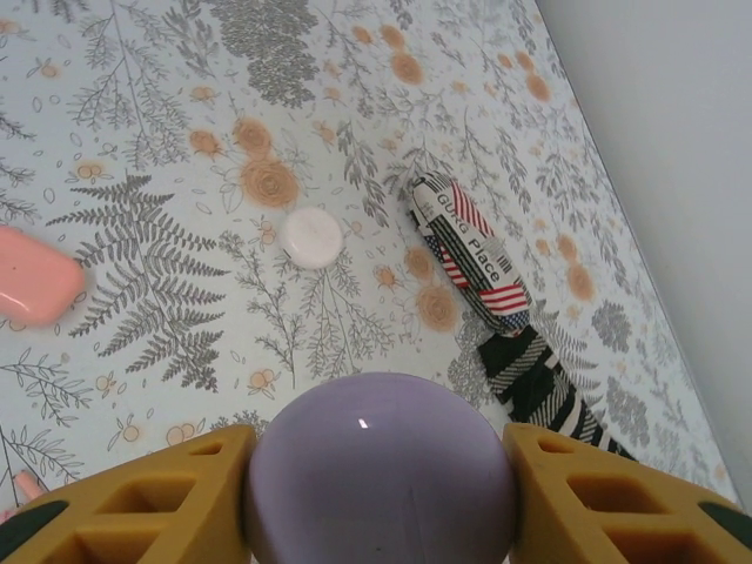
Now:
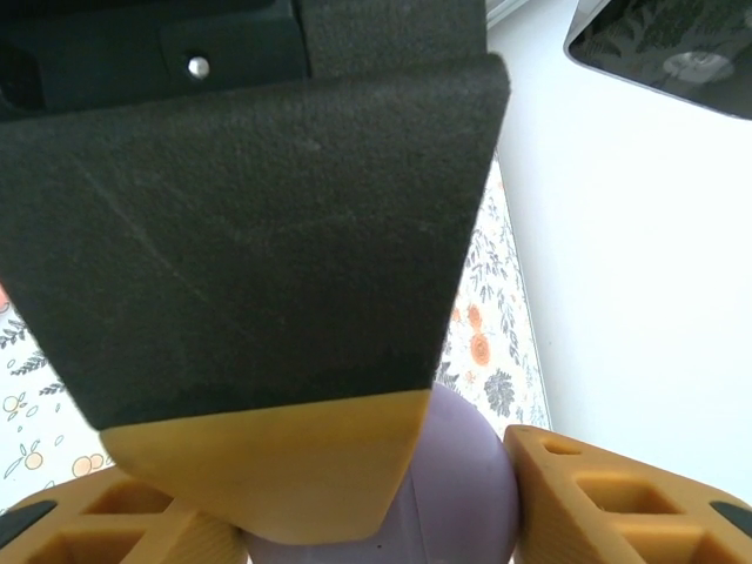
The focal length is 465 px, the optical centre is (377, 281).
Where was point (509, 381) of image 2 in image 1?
[621, 313]
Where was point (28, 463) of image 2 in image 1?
[126, 436]
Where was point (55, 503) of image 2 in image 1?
on the gripper
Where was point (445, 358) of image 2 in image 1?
[540, 296]
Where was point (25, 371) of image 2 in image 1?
[109, 352]
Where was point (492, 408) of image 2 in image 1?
[606, 344]
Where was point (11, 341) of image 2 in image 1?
[93, 326]
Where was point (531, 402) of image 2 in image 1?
[653, 333]
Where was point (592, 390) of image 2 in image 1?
[730, 310]
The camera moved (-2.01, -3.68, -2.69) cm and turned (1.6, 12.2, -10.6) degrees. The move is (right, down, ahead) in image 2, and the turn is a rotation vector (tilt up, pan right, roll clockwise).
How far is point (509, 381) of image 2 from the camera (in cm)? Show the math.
Match in image 1: (621, 313)
Lens distortion: small
With the camera's turn undone = (621, 313) rotated by (-1.6, -12.2, 10.6) degrees = (497, 355)
Shift in y = 355 − 381 = -26 px
Pixels from centre = 355 − 281 = 74 px
Depth = (focal length × move down − pixels from centre × move ahead) ÷ shift = (465 × (-3.68) − 74 × (-2.69)) ÷ (-26) = (-1711.2 − (-199.06)) ÷ (-26) = -1512.14 ÷ (-26) = 58.2 cm
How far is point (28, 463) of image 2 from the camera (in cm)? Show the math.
Match in image 1: (126, 436)
Lens distortion: small
With the camera's turn undone = (126, 436) rotated by (-1.6, -12.2, 10.6) degrees = (-56, 410)
Shift in x = -56 − 28 = -84 px
Pixels from centre = -56 − 377 = -433 px
Depth = (focal length × move right − pixels from centre × move ahead) ÷ shift = (465 × (-2.01) − (-433) × (-2.69)) ÷ (-84) = (-934.65 − 1164.77) ÷ (-84) = -2099.42 ÷ (-84) = 25.0 cm
